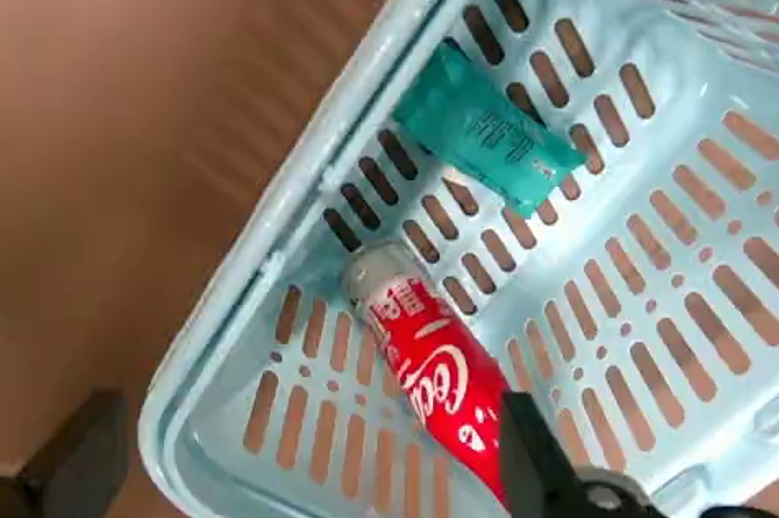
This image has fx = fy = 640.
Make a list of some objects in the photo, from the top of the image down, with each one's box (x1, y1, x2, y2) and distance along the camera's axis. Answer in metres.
1. teal plastic packet: [394, 41, 585, 216], 0.358 m
2. red soda can: [341, 241, 510, 505], 0.307 m

